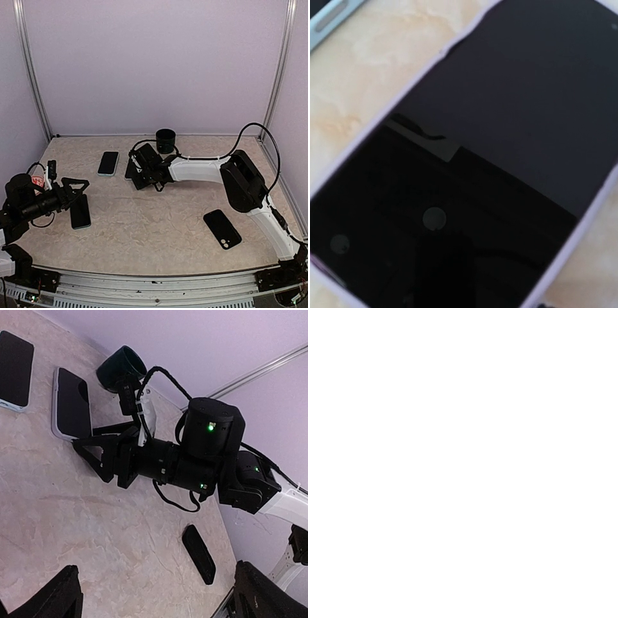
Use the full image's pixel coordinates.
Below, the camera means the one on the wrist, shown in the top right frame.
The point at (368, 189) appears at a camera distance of 100mm.
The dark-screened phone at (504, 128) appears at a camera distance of 109mm.
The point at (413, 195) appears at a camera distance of 100mm.
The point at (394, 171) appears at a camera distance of 103mm.
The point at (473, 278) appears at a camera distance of 93mm.
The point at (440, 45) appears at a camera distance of 129mm.
